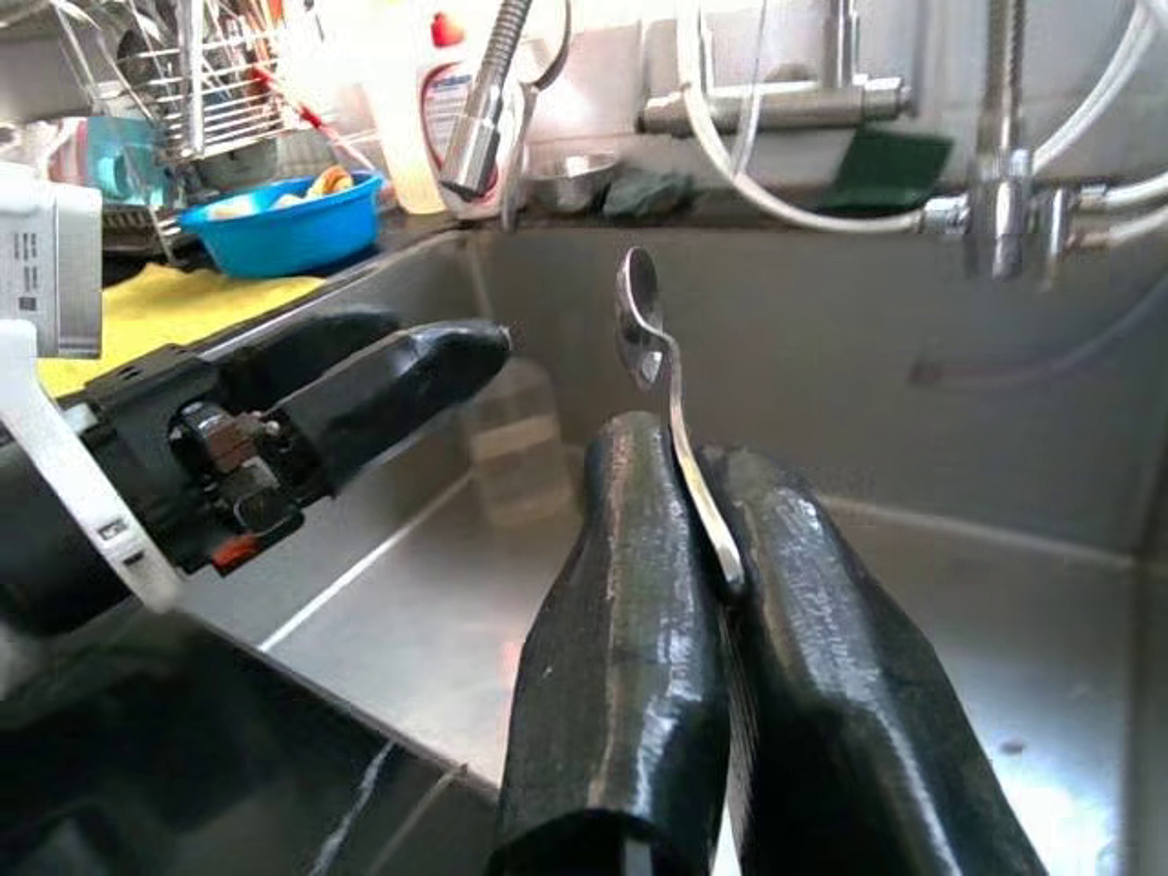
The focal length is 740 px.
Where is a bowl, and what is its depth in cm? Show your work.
Pixel: (281, 241)
Opposite edges: (207, 247), (376, 205)
Apparent span = √((376 − 207)² + (247 − 205)²) = 174 px
Actual span ≈ 12.9 cm
Distance = focal length × actual span / apparent span = 740 × 12.9 / 174 = 54.9 cm
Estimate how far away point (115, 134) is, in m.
0.620
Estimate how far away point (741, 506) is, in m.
0.075
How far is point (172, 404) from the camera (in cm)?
18.6
